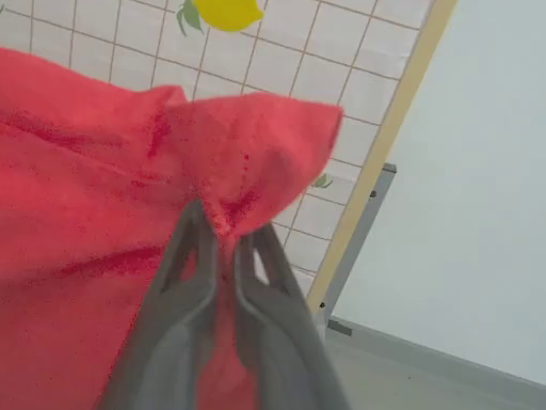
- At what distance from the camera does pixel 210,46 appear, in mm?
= 522
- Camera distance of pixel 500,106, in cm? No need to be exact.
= 72
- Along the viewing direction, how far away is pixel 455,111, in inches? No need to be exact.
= 29
